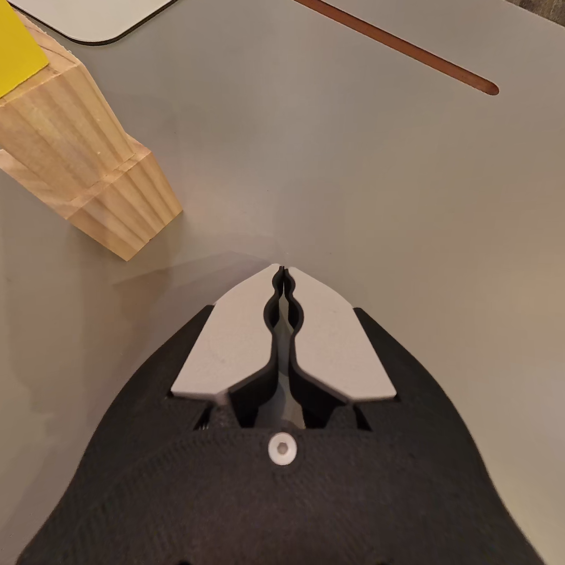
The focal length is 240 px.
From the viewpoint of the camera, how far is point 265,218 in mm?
171

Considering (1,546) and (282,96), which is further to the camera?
(282,96)

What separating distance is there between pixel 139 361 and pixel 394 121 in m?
0.273

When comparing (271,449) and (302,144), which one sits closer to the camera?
(271,449)

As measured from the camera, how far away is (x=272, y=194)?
0.178 m

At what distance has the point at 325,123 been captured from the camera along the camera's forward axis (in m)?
0.203

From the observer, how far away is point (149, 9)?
0.713 ft

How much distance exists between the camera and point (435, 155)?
0.669 feet

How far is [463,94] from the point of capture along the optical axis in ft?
0.756

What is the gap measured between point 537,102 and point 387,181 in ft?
0.662

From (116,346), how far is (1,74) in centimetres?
12.0

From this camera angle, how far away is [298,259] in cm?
16.5

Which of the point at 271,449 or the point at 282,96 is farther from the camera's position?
the point at 282,96

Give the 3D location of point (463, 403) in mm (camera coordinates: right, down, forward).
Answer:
(111, 74, 146)

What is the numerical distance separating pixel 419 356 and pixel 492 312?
0.066 m

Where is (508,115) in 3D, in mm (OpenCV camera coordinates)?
(217, -161, 228)

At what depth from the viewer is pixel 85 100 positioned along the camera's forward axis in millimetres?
88

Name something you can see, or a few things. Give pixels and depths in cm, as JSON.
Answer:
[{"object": "yellow-faced cube", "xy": [15, 58], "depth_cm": 7.2}, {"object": "bottom cube", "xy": [122, 210], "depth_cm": 12.6}, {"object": "smaller cube", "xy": [58, 137], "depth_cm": 8.9}]
